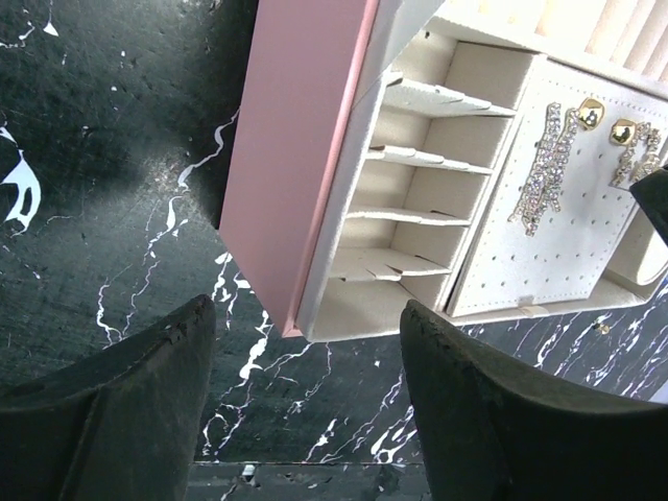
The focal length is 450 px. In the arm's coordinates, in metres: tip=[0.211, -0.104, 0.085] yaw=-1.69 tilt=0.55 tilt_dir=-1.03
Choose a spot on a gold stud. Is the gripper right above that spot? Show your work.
Gold stud: pixel (590, 109)
Where the gripper would land: (306, 308)
Error right in the picture ≈ 0.116 m
Error up in the picture ≈ 0.053 m
Picture right, in the arm's axes = (cos(yaw), sin(yaw)) = (cos(-1.69), sin(-1.69)) = (-0.119, -0.993)
Picture up, in the arm's axes = (-sin(yaw), cos(yaw)) = (0.993, -0.119)
Move = error right × picture right + error up × picture up = 0.116 × (-0.119, -0.993) + 0.053 × (0.993, -0.119) = (0.039, -0.121) m
Target = tip + move = (0.211, -0.104) + (0.039, -0.121) = (0.250, -0.225) m
Distance to move = √(0.039² + (-0.121)²) = 0.127 m
Lined up (within 0.02 m)? 0.127 ≥ 0.02, so no
